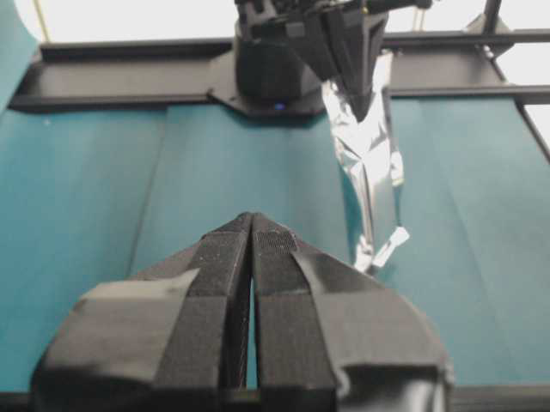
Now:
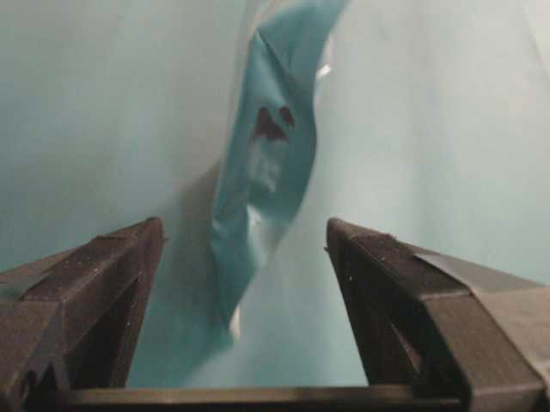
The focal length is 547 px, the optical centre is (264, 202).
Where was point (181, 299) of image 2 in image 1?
out of view
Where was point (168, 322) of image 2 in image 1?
out of view
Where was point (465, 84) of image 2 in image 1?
[407, 247]
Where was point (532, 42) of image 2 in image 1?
[453, 198]
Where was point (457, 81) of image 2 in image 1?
[402, 247]
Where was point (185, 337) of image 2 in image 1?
out of view
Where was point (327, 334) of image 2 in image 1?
out of view
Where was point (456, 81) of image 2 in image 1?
[401, 247]
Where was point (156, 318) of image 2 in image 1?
out of view
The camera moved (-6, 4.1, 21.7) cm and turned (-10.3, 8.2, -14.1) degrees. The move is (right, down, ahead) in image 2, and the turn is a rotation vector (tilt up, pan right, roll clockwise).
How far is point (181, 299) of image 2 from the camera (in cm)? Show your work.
Same point in image 1: out of view, so can't triangulate
Depth ≈ 20.2 cm
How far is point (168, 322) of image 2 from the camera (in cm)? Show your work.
Same point in image 1: out of view, so can't triangulate
Depth ≈ 19.6 cm
